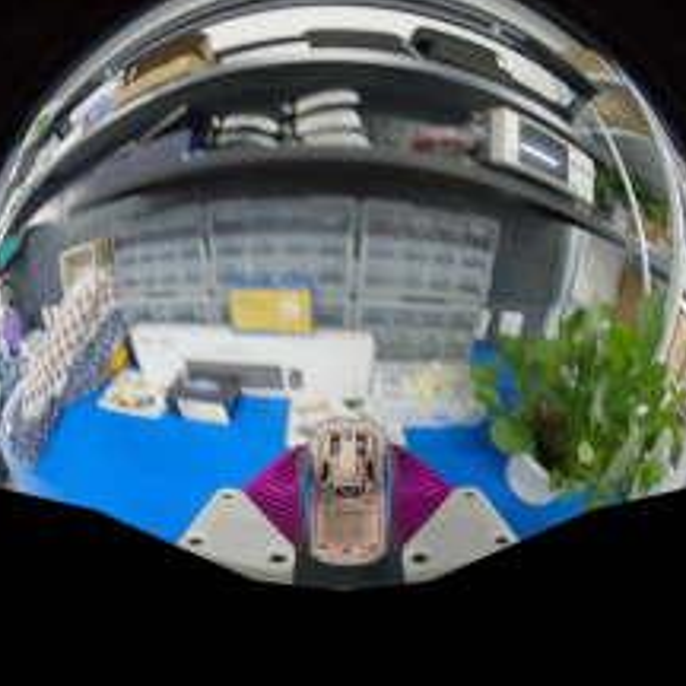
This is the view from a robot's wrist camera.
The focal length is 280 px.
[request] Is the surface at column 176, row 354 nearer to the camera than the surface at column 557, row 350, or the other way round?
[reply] The surface at column 557, row 350.
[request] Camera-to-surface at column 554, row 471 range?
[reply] 25.0 cm.
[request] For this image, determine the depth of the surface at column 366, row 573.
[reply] 25.5 cm.
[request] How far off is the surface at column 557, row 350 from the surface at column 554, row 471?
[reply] 16.1 cm.
